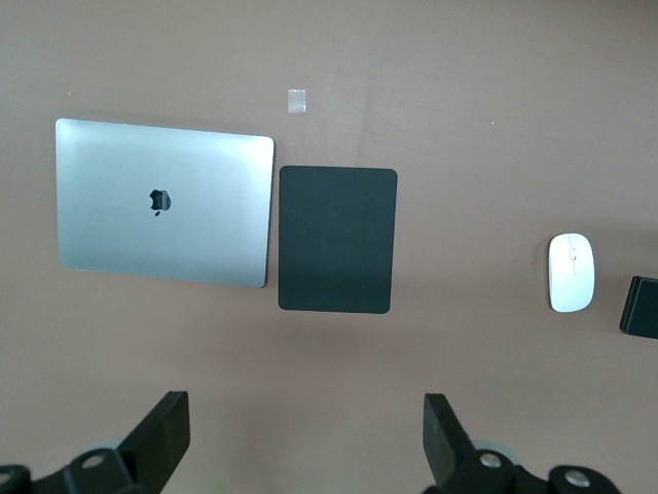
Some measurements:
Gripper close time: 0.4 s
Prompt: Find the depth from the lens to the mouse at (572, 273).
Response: 54.2 centimeters

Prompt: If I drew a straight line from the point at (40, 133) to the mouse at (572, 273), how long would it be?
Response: 76.4 centimeters

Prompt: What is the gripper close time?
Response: 0.4 s

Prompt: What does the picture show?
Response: A closed silver laptop, a dark mouse pad-like rectangle, a white mouse and a small dark object lie on a beige surface, with black gripper parts at the bottom edge.

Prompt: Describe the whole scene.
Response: A plain beige surface holds a closed silver laptop on the left, with a flat dark rectangle beside it. A white mouse sits on the right, near a dark object cut off by the edge of the photo. Two black gripper fingers reach in from the bottom.

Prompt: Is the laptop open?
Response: No, the laptop is closed.

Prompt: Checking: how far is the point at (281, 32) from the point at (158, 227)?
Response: 31.4 centimeters

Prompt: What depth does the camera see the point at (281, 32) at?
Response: 52.2 centimeters

